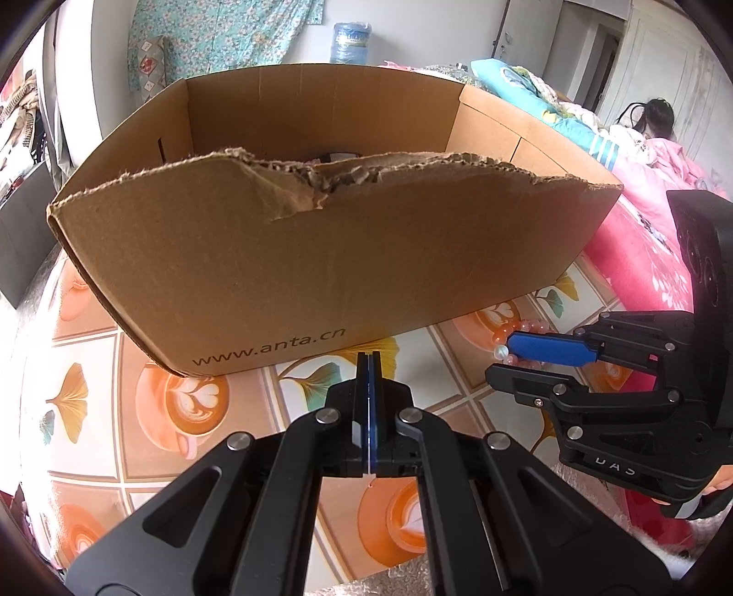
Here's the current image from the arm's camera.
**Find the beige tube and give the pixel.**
I can't answer that: there isn't a beige tube in the photo.

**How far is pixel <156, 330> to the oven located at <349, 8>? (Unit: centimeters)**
I can't answer that: there isn't an oven in the photo.

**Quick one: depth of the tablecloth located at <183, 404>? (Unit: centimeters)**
Its depth is about 11.4cm.

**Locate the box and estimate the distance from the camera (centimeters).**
<320, 256>, 8.7cm

